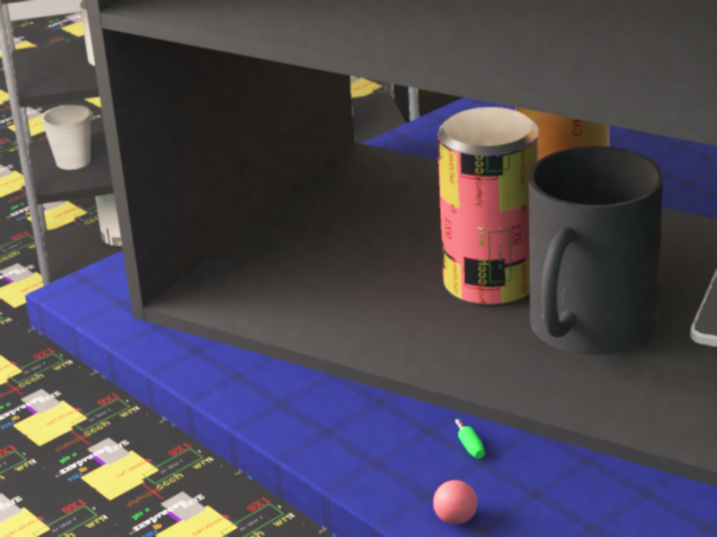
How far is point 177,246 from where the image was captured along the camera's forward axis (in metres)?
1.201

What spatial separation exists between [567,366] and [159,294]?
0.297 m

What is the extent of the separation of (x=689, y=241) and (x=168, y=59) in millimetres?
391

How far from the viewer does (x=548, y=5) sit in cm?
103.5

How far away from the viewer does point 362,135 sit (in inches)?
100.42

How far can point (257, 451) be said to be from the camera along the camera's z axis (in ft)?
3.447

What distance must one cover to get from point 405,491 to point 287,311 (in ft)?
0.681

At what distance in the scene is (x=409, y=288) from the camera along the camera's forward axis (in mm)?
1183

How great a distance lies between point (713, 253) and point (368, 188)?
27.4 cm

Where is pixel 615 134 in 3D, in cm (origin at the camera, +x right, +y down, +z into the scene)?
(21.0, -11.0, 139.2)

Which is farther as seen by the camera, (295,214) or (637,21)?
(295,214)

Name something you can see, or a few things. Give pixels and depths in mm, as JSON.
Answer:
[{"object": "ball", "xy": [455, 502], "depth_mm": 960}, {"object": "plug", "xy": [470, 439], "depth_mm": 1029}]

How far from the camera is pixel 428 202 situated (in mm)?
1289

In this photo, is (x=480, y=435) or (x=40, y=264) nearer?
(x=480, y=435)

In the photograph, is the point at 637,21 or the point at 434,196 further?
the point at 434,196

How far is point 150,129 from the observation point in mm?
1143

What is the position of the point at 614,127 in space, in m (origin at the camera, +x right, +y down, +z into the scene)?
(0.211, -0.117, 1.404)

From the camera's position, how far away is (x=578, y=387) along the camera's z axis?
3.500ft
